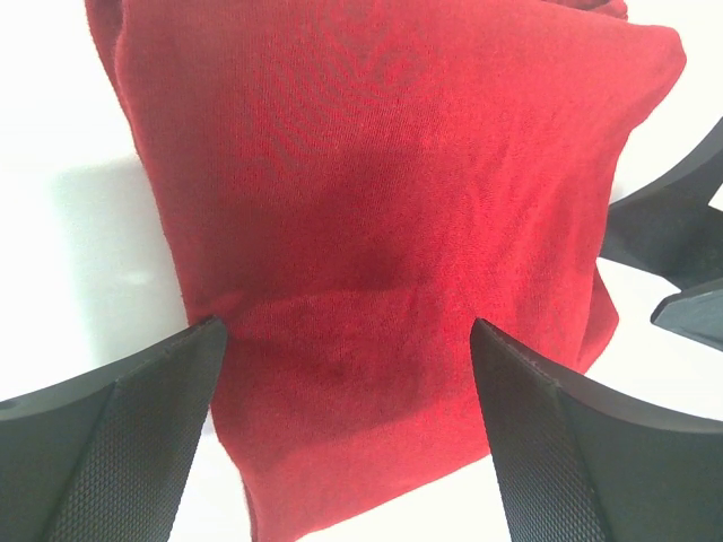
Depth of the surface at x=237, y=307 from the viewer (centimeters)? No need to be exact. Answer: 15
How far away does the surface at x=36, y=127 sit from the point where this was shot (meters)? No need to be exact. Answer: 0.11
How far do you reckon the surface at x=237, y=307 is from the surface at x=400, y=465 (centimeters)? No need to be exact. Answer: 10
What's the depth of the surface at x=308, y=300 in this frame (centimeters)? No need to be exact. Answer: 16
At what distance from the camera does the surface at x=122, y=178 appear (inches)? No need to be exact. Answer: 5
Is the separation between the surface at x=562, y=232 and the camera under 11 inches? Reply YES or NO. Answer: YES.
